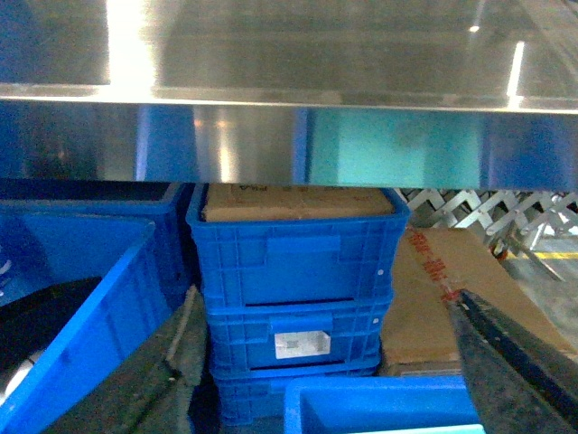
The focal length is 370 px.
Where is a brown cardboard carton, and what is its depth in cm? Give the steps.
Location: (231, 202)
Opposite edges: (207, 202), (389, 202)
Apparent span = 389 - 207 = 182 px
Real span ≈ 27.7 cm
Depth = focal length · real span / apparent span = 370 · 27.7 / 182 = 56.3 cm
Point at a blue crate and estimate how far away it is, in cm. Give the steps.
Location: (256, 262)
Opposite edges: (198, 247), (395, 252)
Apparent span = √((395 - 198)² + (252 - 247)²) = 197 px
Real span ≈ 29.3 cm
Depth = focal length · real span / apparent span = 370 · 29.3 / 197 = 55.0 cm
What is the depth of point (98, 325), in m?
0.376
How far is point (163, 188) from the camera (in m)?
0.615
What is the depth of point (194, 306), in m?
0.089
